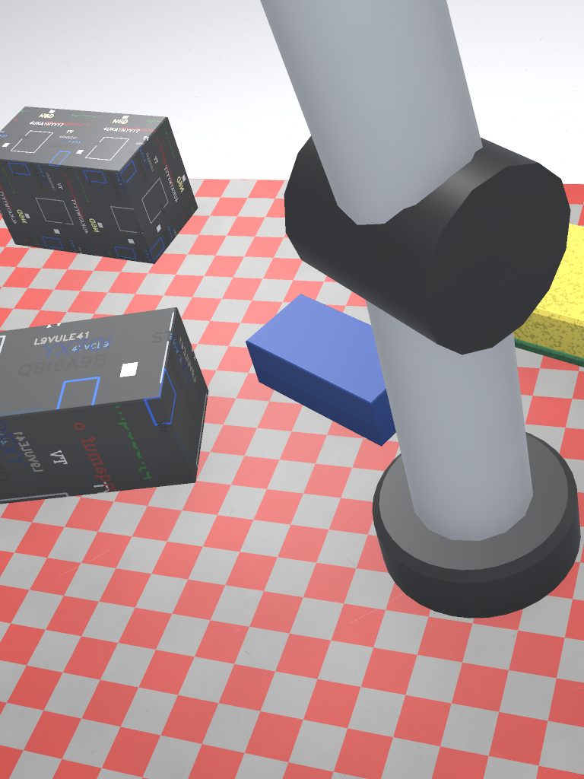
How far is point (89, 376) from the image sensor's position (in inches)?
24.39

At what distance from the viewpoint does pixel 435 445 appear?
49.0 centimetres

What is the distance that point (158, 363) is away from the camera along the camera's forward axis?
61.5 cm

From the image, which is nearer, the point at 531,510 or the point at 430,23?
the point at 430,23

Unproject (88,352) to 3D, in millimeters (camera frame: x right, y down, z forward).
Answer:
(-108, -20, 634)

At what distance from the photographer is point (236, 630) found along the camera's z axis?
0.567 metres

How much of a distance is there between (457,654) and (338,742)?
2.60 inches

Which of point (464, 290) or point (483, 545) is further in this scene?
point (483, 545)

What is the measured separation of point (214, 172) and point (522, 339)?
4.783 feet

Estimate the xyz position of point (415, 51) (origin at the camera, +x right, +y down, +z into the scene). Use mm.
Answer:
(38, -103, 363)

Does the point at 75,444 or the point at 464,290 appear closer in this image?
the point at 464,290

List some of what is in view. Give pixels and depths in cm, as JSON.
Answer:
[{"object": "box", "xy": [93, 182], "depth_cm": 75.8}]

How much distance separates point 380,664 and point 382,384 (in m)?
0.149

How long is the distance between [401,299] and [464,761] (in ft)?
0.676

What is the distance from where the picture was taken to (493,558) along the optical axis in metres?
0.521

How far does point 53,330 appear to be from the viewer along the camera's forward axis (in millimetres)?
654

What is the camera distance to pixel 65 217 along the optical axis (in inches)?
31.33

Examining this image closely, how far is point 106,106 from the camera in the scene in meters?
2.294
